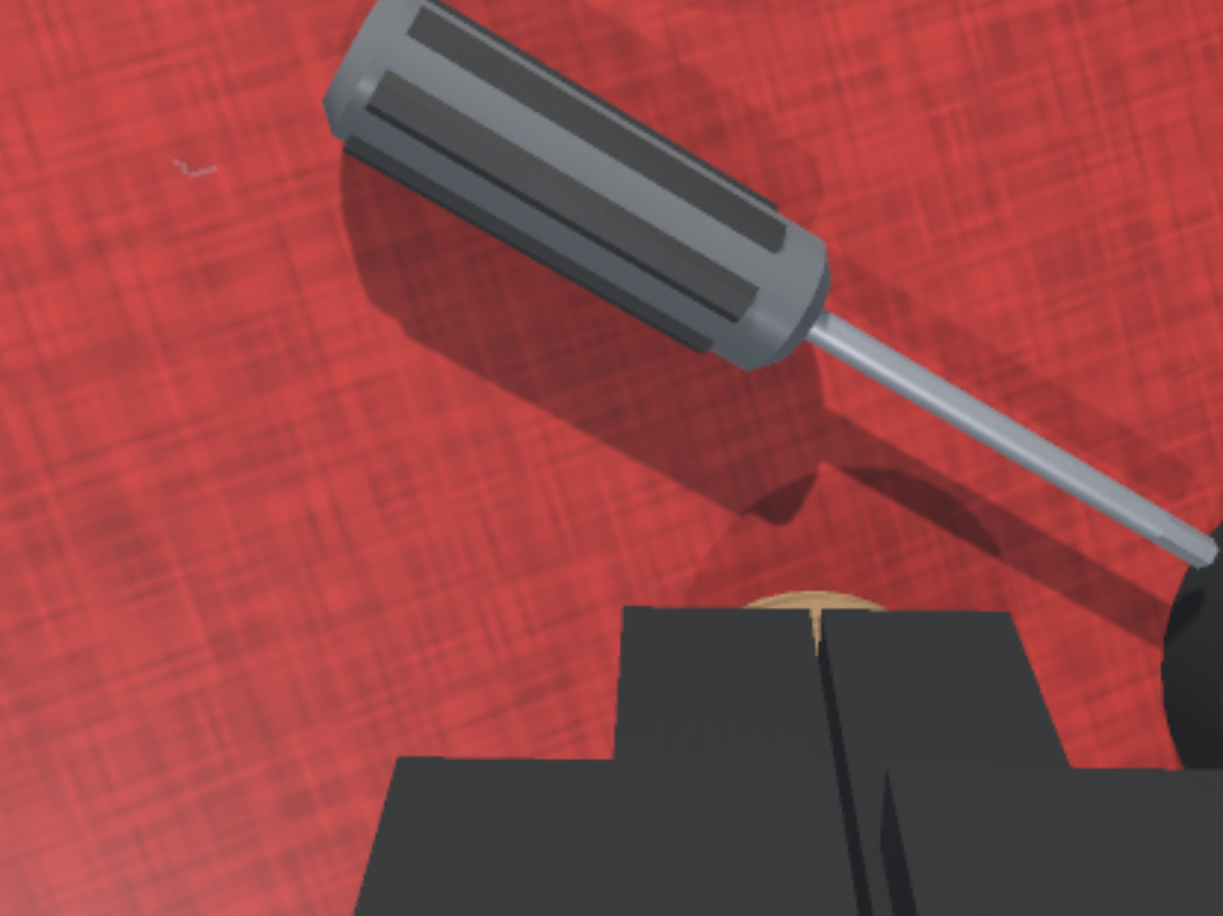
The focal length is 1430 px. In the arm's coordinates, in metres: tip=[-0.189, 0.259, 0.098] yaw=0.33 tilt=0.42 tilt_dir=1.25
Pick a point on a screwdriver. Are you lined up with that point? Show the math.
Screwdriver: pixel (639, 223)
Where the gripper would land: (552, 495)
Error right in the picture: about 0.008 m
Error up in the picture: about 0.038 m
Picture right, in the arm's axes = (cos(yaw), sin(yaw)) = (cos(0.33), sin(0.33)) = (0.946, 0.324)
Picture up, in the arm's axes = (-sin(yaw), cos(yaw)) = (-0.324, 0.946)
Move = error right * picture right + error up * picture up = 0.008 * (0.946, 0.324) + 0.038 * (-0.324, 0.946) = (-0.005, 0.039) m
New position = tip + move = (-0.189, 0.259) + (-0.005, 0.039) = (-0.194, 0.298) m
Distance to move = sqrt((-0.005)^2 + 0.039^2) = 0.039 m
Lined up (within 0.02 m)? 0.039 >= 0.02, so no
